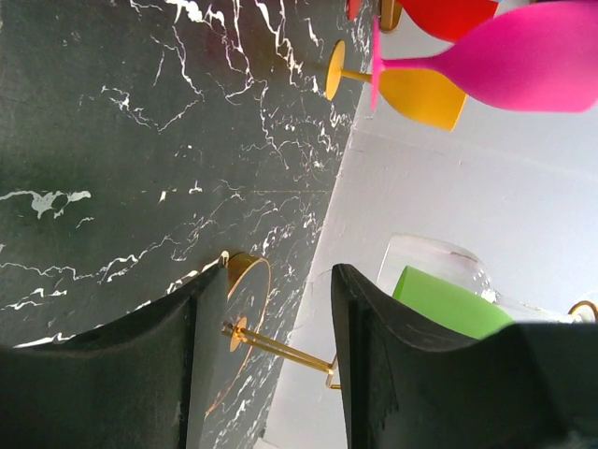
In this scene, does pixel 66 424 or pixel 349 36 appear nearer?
pixel 66 424

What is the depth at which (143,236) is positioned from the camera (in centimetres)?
20.0

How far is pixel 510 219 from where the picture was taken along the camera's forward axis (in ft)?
2.44

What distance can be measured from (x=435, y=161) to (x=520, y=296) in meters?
0.33

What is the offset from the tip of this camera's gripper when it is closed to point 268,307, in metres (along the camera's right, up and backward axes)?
(-0.038, -0.100, -0.395)

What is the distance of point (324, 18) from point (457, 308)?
1.048ft

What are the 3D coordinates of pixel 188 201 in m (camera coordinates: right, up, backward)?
(-0.071, 0.017, -0.234)

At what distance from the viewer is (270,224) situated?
425 mm

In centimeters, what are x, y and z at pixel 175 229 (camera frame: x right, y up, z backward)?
(-7.8, -0.1, -23.0)

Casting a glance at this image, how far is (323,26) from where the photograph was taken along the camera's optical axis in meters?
0.39

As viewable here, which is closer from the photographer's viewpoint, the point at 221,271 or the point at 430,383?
the point at 430,383

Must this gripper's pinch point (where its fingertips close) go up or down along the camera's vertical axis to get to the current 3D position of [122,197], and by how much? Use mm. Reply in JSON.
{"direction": "up", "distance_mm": 31}

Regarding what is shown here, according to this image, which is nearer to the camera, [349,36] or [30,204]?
[30,204]

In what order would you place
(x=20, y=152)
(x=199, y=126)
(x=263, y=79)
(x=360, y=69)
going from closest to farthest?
(x=20, y=152) < (x=199, y=126) < (x=263, y=79) < (x=360, y=69)

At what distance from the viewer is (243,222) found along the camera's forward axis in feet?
1.11

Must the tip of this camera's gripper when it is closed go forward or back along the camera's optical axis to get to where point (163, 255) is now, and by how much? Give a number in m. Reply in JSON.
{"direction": "forward", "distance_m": 0.077}

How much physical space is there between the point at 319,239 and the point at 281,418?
0.46m

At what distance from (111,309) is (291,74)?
0.25m

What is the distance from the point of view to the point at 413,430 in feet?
0.20

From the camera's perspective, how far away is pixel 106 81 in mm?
146

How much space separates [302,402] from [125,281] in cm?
80.0

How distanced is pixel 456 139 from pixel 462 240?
209 millimetres

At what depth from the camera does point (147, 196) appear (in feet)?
0.64

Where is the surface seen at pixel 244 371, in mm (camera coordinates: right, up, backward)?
(-79, -204, -520)

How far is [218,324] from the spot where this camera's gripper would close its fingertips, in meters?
0.03

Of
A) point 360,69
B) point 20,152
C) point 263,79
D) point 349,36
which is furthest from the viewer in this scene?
point 360,69

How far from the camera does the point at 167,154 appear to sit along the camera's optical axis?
19.9 cm
